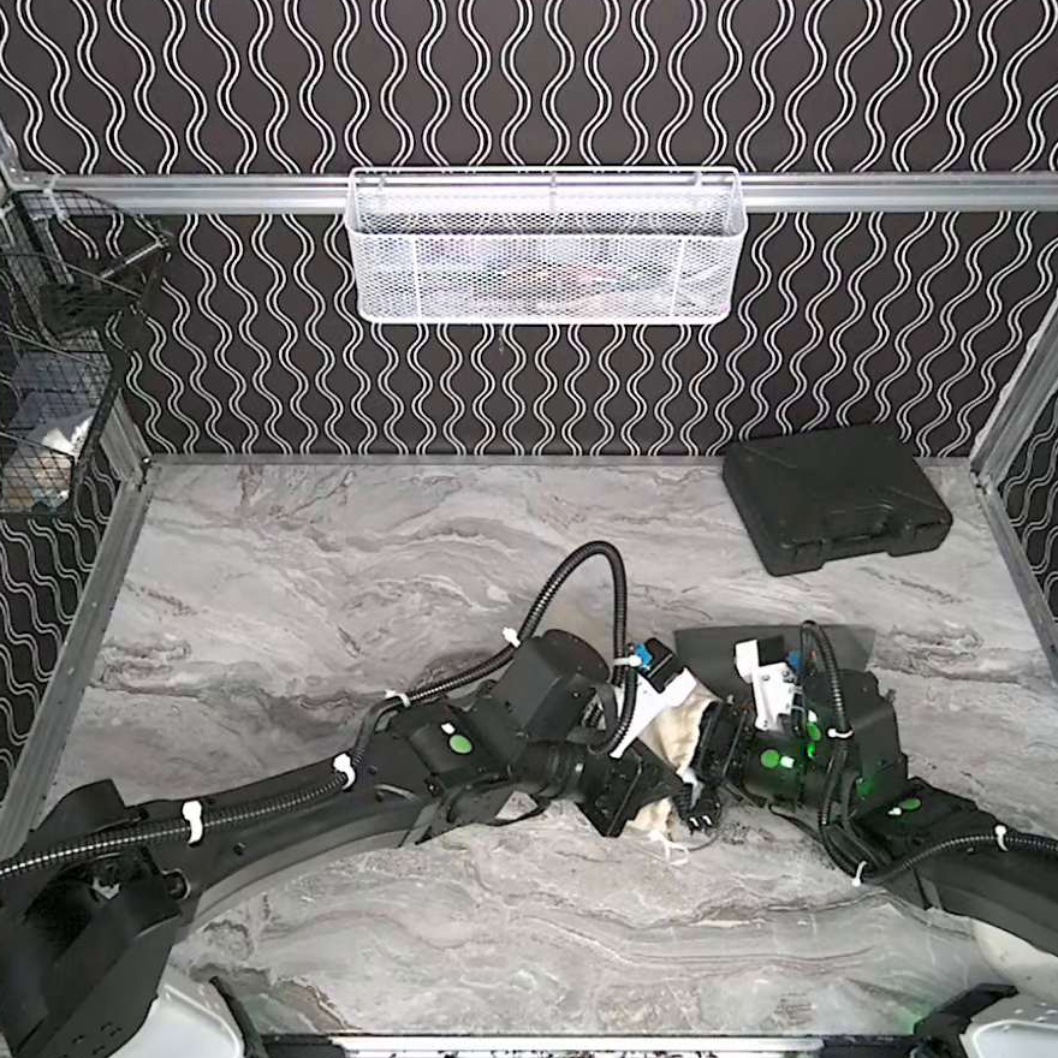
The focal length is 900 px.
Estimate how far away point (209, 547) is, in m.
1.141
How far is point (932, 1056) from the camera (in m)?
0.670
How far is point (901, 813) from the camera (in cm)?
66.6
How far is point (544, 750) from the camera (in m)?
0.662
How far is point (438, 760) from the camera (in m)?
0.592
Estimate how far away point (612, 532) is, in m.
1.153
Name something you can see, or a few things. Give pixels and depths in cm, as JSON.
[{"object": "black plastic case", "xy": [812, 497], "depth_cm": 111.9}, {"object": "black wire basket", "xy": [39, 279], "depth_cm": 97.9}]
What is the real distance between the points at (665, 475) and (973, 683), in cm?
45.2
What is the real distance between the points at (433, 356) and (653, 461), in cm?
34.0
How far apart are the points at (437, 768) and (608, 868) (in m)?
0.370
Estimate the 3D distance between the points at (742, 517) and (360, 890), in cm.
64.5
